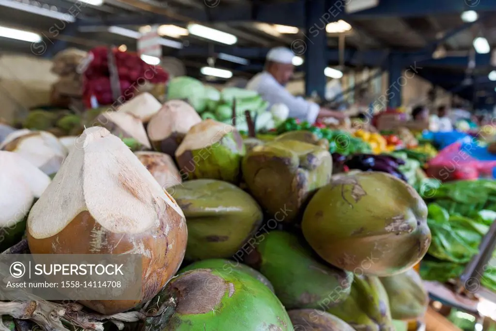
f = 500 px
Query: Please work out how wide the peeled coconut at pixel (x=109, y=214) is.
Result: 162 mm
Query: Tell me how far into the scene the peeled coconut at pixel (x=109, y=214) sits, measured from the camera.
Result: 519 mm
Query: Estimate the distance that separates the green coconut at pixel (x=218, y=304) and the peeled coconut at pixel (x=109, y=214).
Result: 154 mm
